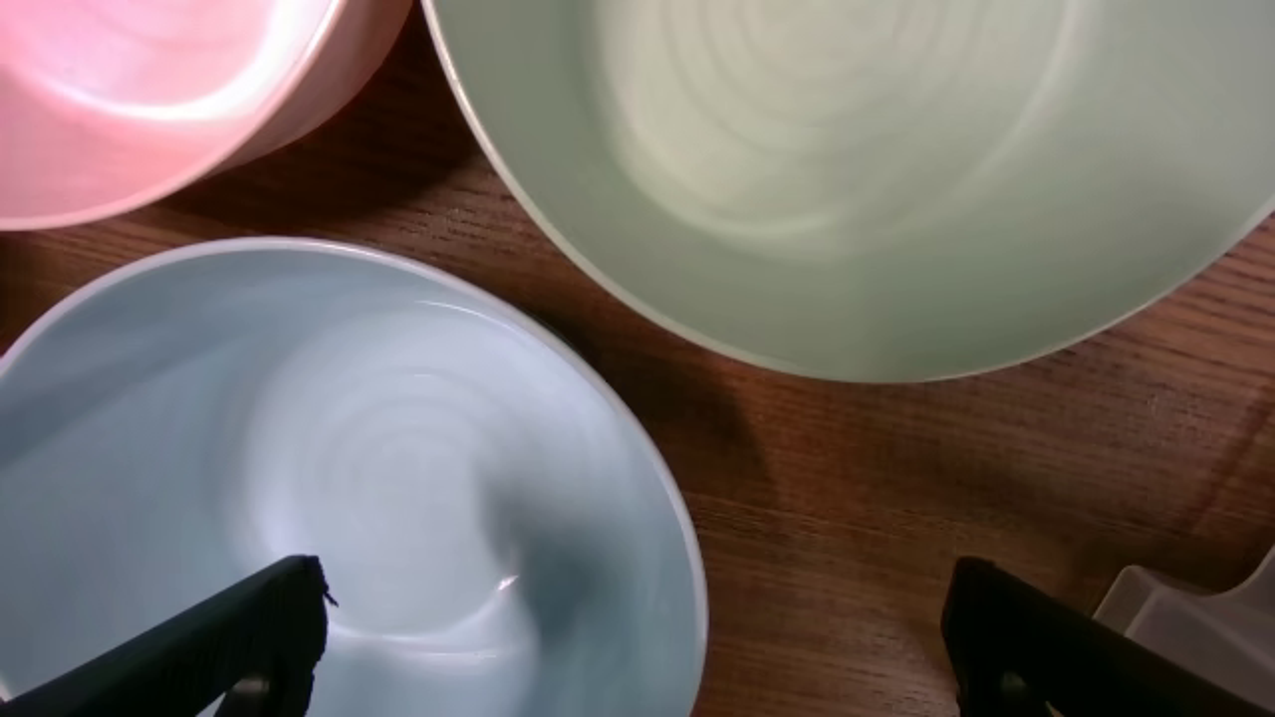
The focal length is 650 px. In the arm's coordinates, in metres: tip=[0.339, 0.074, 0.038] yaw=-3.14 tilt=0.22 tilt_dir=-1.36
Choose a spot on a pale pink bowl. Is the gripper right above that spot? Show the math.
Pale pink bowl: at (156, 88)
Going straight down, the gripper lands at: (638, 525)
Error right in the image ~ -0.097 m
Error up in the image ~ 0.077 m
Image right, in the arm's axes = (cos(yaw), sin(yaw)) = (cos(-3.14), sin(-3.14)) = (-1.000, -0.002)
Image up, in the arm's axes = (-sin(yaw), cos(yaw)) = (0.002, -1.000)
Move = error right * image right + error up * image up = -0.097 * (-1.000, -0.002) + 0.077 * (0.002, -1.000) = (0.097, -0.077) m
Goal = tip + move = (0.339, 0.074) + (0.097, -0.077) = (0.436, -0.003) m
Length of the move = sqrt(0.097**2 + (-0.077)**2) = 0.124 m
Lined up (within 0.02 m)? 0.124 >= 0.02, so no
